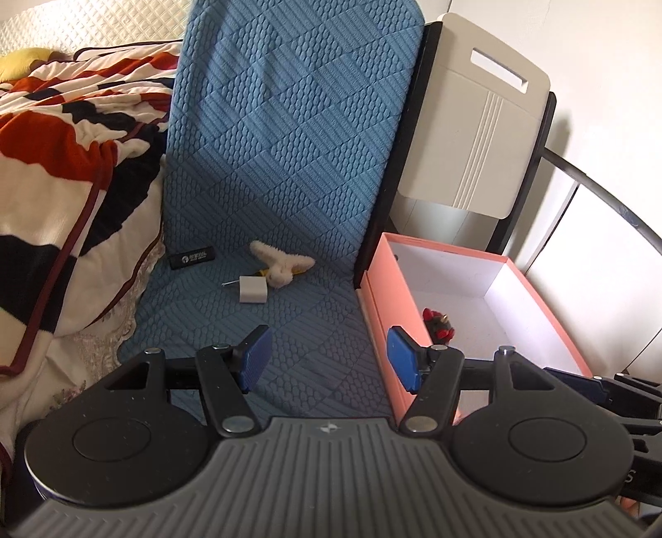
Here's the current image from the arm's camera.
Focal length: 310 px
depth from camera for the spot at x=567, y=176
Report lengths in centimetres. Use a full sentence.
The spot at x=567, y=176 has a depth from the camera of 53.4 cm.
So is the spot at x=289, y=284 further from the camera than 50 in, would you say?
no
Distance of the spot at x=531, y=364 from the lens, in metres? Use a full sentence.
In this image, the depth of the spot at x=531, y=364 is roughly 0.081 m.
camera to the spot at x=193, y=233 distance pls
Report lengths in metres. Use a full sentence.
The distance between the lens and the spot at x=193, y=233 is 0.493 m.
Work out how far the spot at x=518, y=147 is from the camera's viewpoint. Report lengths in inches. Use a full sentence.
From where the picture was taken, the spot at x=518, y=147 is about 19.7 in away.
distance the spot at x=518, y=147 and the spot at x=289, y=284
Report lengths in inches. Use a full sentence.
distance from the spot at x=518, y=147 to the spot at x=289, y=284 is roughly 20.1 in
